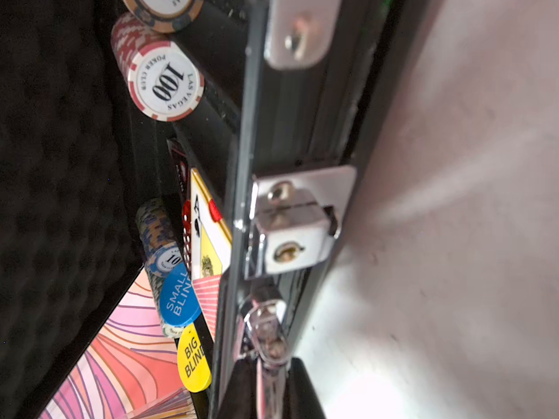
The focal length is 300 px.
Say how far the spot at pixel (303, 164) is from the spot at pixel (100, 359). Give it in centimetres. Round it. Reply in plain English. Best guess: 72 centimetres.
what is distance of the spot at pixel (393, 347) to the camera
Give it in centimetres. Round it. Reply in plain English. About 10 centimetres.
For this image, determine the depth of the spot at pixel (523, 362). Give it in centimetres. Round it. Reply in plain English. I'd say 7 centimetres.
